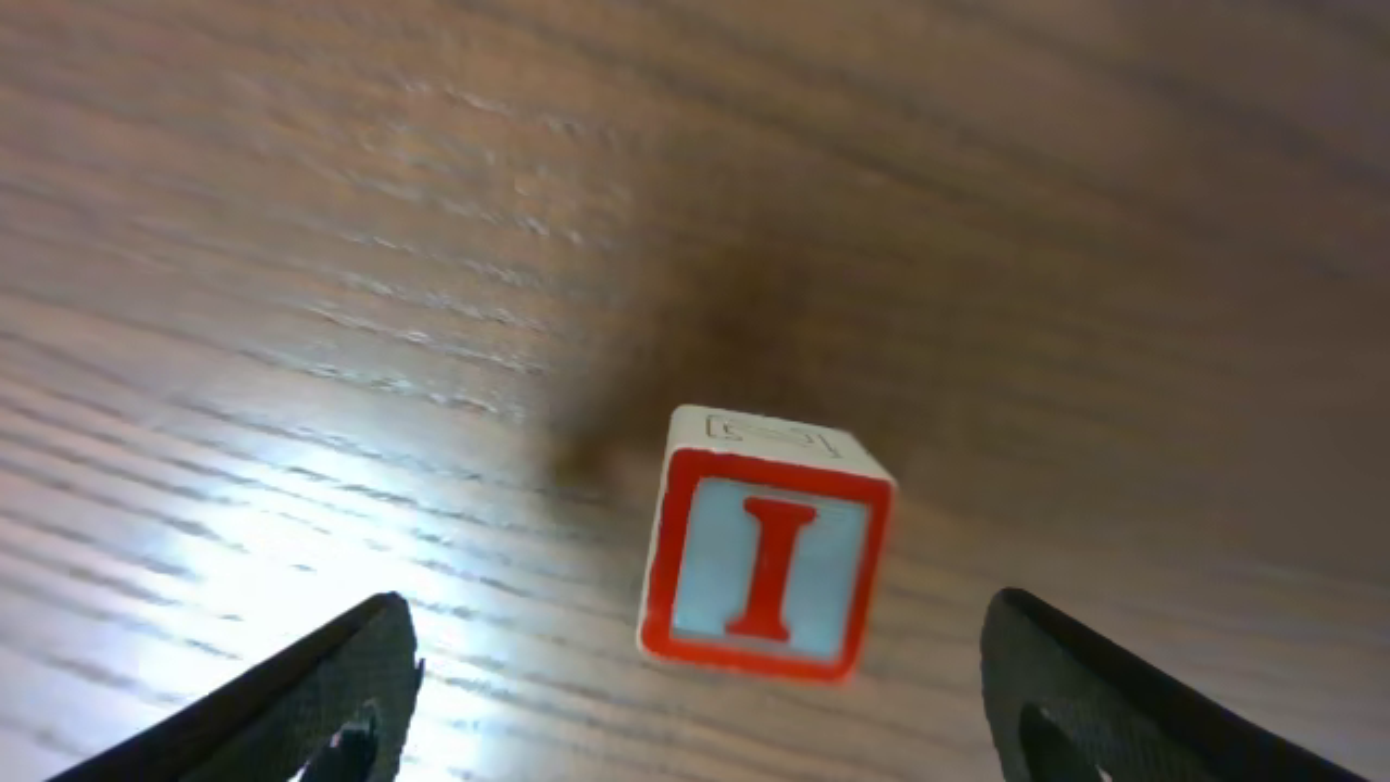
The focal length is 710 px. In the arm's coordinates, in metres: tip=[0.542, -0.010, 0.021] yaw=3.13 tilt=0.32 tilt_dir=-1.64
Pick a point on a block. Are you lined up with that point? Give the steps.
Block: pixel (774, 502)
Spot straight below the gripper: (686, 646)
Error right in the image ≈ 0.011 m
Error up in the image ≈ 0.021 m
Image right, in the arm's axes = (cos(yaw), sin(yaw)) = (cos(3.13), sin(3.13)) = (-1.000, 0.012)
Image up, in the arm's axes = (-sin(yaw), cos(yaw)) = (-0.012, -1.000)
Move = error right × image right + error up × image up = 0.011 × (-1.000, 0.012) + 0.021 × (-0.012, -1.000) = (-0.011, -0.021) m
New position = tip + move = (0.542, -0.010) + (-0.011, -0.021) = (0.531, -0.031) m
Length of the move = √((-0.011)² + (-0.021)²) = 0.024 m
Lined up (within 0.02 m)? 0.024 ≥ 0.02, so no
